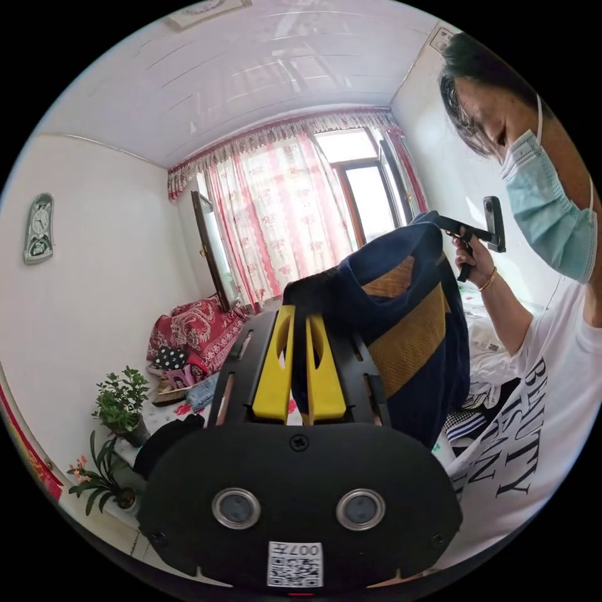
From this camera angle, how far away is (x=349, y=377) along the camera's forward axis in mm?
74

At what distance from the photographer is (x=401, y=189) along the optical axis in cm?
157.1

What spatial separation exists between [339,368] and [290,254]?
2.27 meters

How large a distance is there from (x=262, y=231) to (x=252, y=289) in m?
0.78

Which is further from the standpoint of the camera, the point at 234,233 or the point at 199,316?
the point at 234,233

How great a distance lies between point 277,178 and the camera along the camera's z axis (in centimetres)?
194.5

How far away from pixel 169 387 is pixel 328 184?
9.591 feet

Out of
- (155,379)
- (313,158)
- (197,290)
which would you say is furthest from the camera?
(197,290)

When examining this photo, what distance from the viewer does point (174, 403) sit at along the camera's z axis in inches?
42.08

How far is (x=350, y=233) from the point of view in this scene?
7.505 feet

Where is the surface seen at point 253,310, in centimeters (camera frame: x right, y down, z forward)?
(-67.4, 7.1, 233.8)

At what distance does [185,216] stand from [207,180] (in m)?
0.61

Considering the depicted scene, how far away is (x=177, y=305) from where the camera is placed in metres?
1.86

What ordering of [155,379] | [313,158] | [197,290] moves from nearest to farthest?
[155,379], [313,158], [197,290]

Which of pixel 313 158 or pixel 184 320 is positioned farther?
pixel 313 158

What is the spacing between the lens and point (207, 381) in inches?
48.96

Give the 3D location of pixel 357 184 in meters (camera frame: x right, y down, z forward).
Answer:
(0.770, -1.722, 2.106)

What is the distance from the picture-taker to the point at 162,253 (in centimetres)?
173.2

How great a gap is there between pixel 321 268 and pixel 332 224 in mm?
595

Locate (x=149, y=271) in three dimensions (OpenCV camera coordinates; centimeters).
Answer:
(-173.7, -37.8, 151.5)

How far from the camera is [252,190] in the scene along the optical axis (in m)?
1.99

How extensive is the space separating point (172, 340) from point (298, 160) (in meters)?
2.60

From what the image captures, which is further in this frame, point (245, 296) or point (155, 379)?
point (245, 296)
